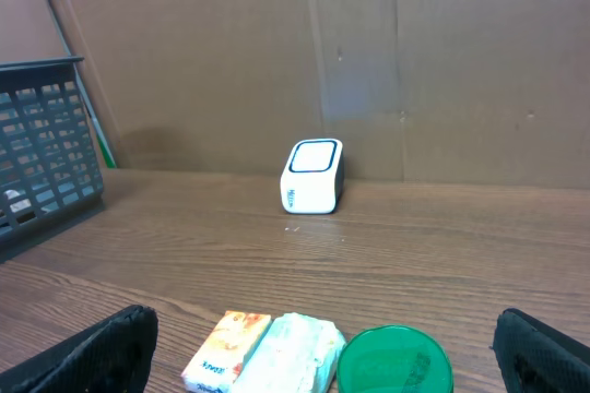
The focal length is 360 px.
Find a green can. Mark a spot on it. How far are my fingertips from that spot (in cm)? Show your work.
Where the fingertips would meet: at (325, 325), depth ≈ 9.5 cm
Green can: at (393, 360), depth ≈ 20.5 cm
Forward = object depth - fingertip depth = 20.5 - 9.5 = 11.0 cm
Right of the fingertips ≈ 3.9 cm
Down from the fingertips ≈ 6.2 cm
Straight-line distance = sqrt(forward^2 + right^2 + down^2) = sqrt(11.0^2 + 3.9^2 + 6.2^2) = 13.2 cm
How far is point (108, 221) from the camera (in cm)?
64.7
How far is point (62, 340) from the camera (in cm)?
37.6
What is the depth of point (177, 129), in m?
0.84
